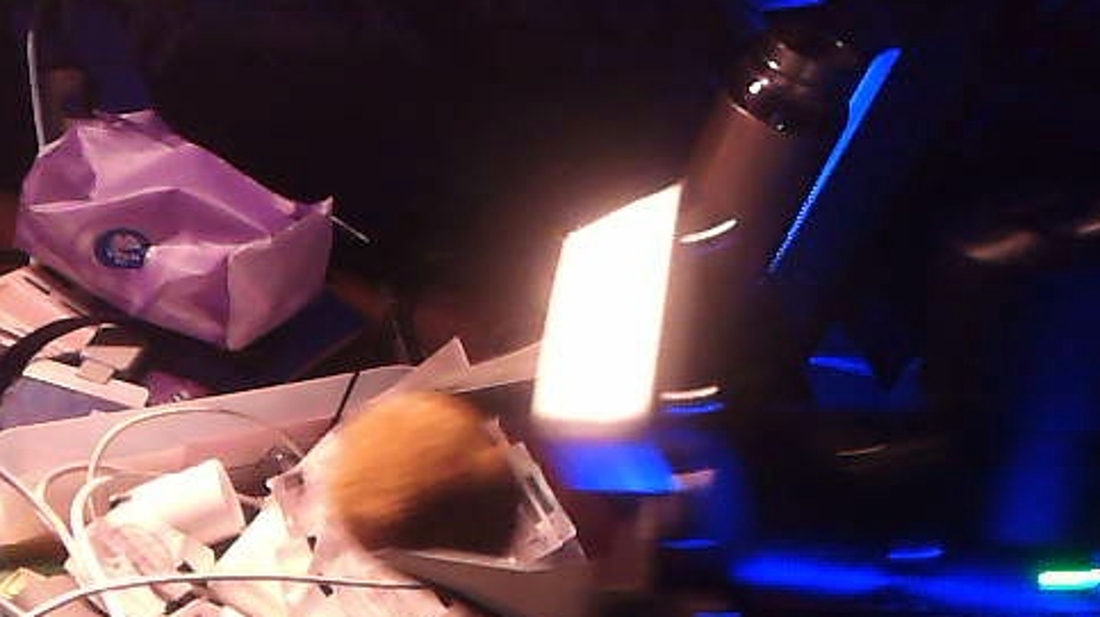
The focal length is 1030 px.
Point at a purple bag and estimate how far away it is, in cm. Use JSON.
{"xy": [130, 210], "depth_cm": 53.0}
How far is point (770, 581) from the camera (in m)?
0.289
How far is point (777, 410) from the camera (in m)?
0.291
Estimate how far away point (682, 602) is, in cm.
29.2
